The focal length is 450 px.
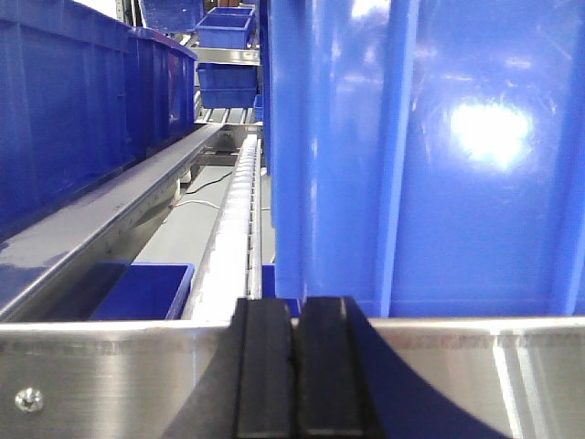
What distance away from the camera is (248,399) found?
0.077 meters

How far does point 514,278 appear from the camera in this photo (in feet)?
0.653

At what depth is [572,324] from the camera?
0.194 metres

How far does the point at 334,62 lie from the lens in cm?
16.5

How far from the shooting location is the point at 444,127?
175mm

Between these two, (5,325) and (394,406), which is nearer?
(394,406)

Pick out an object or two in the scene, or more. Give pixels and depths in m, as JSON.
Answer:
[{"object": "smooth blue bin wall", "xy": [430, 155], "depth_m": 0.178}]

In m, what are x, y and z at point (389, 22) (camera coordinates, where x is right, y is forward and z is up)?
(0.034, 0.159, 0.063)

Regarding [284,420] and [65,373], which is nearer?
[284,420]

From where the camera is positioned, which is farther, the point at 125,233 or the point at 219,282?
the point at 125,233

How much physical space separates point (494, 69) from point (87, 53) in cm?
38.6

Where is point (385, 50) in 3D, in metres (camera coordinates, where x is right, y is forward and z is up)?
(0.034, 0.164, 0.055)

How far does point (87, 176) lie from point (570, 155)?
1.287ft

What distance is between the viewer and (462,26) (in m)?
0.162

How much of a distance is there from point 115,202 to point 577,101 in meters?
0.327

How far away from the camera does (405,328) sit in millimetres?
194

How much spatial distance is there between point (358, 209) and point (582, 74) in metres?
0.093

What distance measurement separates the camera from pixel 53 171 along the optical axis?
0.370 m
